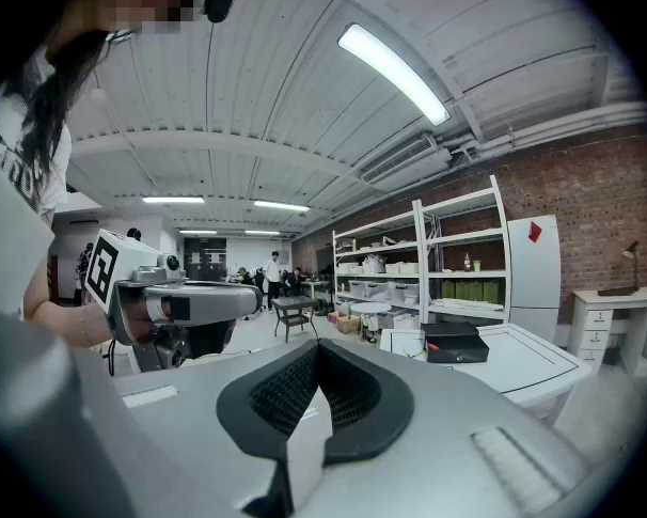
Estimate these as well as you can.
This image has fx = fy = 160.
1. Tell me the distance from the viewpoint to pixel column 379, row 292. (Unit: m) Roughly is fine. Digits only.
2.5
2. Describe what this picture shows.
A wide-angle view from a gripper shows a large workshop-like room with white shelves, a brick wall, tables, a person holding a device close by on the left, and other people in the background.
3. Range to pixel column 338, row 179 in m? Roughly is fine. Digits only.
2.8
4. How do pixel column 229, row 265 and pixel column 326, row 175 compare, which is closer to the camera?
pixel column 326, row 175
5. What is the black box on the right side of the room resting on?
The black box is on top of a white table.
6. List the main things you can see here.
There are white shelves with containers, a white table with a black box, a refrigerator-like white cabinet, a desk with drawers and a lamp, a small dark table, ceiling lights, a handheld gripper device and several people.
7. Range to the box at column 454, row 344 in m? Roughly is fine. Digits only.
0.5
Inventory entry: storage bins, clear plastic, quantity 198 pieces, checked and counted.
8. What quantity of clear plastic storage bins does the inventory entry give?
198 pieces
